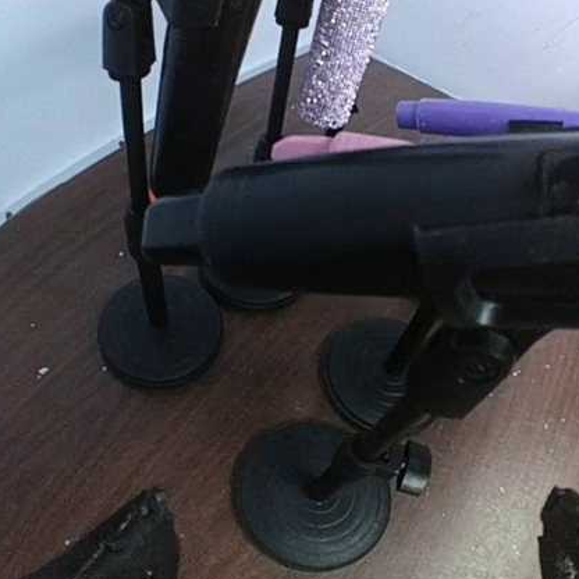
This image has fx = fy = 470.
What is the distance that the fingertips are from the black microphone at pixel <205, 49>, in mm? 170 millimetres.
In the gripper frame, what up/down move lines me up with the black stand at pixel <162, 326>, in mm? Down 97 millimetres.
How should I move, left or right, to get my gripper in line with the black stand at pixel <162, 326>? Left.
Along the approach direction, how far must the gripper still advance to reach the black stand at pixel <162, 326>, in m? 0.248 metres.
